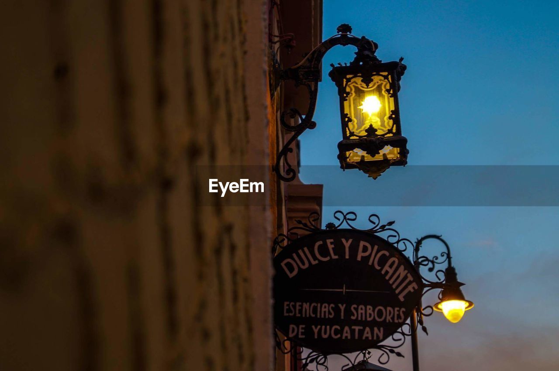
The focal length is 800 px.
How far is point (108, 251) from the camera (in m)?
1.216
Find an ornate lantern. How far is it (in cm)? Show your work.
Location: (355, 106)
Edge pixels: (337, 28), (369, 175)
Apparent span = sqrt((369 - 337)^2 + (175 - 28)^2) = 150 px
Physical span: about 56.3 cm
Distance = focal length * physical span / apparent span = 800 * 56.3 / 150 = 300.3 cm
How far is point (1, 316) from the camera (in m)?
1.185
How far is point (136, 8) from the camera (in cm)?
125.2
